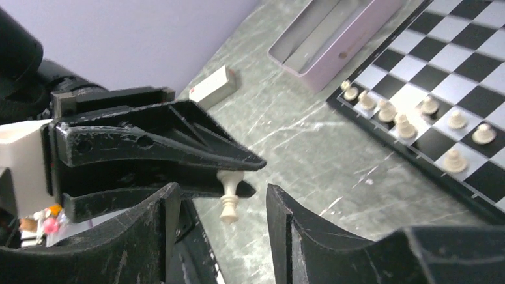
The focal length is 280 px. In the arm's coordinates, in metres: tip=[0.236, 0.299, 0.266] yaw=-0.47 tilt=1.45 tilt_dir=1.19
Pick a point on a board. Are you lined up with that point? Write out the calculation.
Board: pixel (438, 60)
Going straight down, the gripper lands at: (361, 263)
Gap right in the picture ≈ 0.147 m
Gap up in the picture ≈ 0.218 m
Picture right, in the arm's axes = (cos(yaw), sin(yaw)) = (cos(-0.47), sin(-0.47)) = (0.892, -0.453)
Picture up, in the arm's axes = (-sin(yaw), cos(yaw)) = (0.453, 0.892)
Move = gap right × picture right + gap up × picture up = 0.147 × (0.892, -0.453) + 0.218 × (0.453, 0.892) = (0.230, 0.128) m
Goal = tip + move = (0.236, 0.299) + (0.230, 0.128) = (0.466, 0.427) m
Length of the move = √(0.230² + 0.128²) = 0.263 m
Lined up (within 0.02 m)? 0.263 ≥ 0.02, so no
